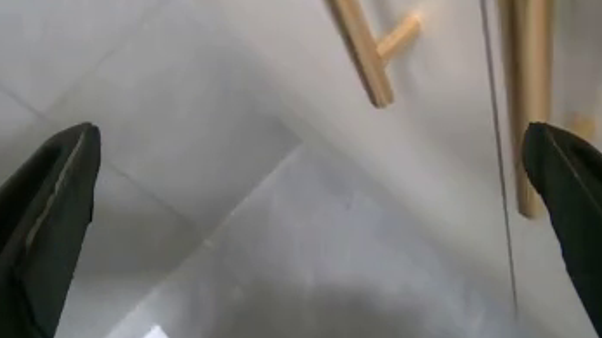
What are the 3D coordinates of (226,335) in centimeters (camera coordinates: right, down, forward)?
(-11.3, 25.0, 85.8)

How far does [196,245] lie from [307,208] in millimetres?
186

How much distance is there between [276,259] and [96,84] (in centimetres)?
40.7

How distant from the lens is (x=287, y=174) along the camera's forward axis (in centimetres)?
91.6

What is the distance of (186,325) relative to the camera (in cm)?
89.1

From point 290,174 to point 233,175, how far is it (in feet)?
0.361

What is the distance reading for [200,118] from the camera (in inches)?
28.55

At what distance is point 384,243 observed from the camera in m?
0.829

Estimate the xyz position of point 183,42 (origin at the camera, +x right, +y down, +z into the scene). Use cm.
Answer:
(-13.7, -14.6, 64.7)

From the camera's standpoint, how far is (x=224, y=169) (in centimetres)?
82.6

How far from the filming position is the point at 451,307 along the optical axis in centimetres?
75.8

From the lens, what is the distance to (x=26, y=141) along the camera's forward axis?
0.593m

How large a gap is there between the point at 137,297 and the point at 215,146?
0.303m

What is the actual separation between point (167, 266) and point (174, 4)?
445 mm

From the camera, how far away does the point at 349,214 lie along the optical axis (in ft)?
2.855

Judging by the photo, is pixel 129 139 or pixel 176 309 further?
pixel 176 309

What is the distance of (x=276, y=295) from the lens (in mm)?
854

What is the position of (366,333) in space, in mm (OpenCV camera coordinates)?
(87, 222, 781)

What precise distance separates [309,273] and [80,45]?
0.466 meters
